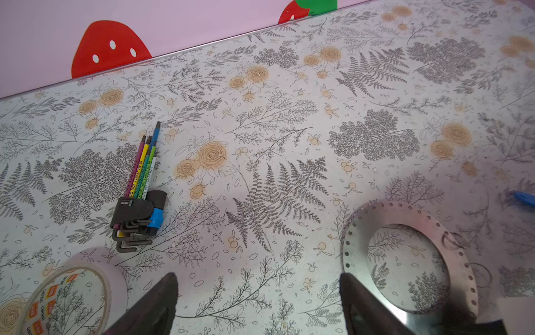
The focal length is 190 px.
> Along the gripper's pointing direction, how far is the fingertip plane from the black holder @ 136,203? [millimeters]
~129 mm.
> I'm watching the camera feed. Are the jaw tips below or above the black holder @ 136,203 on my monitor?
Below.
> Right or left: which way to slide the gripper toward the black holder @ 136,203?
Left.
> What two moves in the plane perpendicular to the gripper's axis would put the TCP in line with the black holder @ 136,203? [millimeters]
Left: 147 mm and down: 41 mm.
